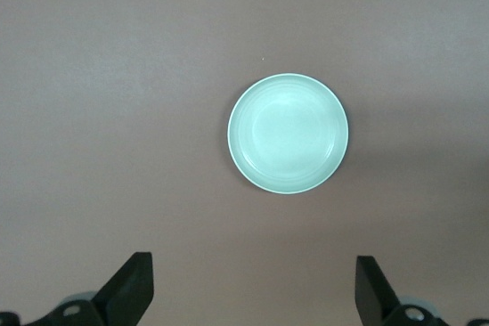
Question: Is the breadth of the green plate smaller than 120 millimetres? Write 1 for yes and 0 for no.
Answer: 0

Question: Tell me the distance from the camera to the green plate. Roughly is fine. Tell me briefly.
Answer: 534 millimetres from the camera.

